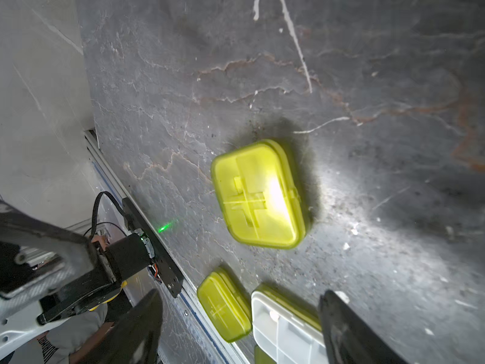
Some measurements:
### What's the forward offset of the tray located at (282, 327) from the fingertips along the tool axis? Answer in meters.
0.04

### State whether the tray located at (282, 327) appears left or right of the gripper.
right

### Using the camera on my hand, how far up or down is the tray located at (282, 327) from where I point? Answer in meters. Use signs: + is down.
+0.09

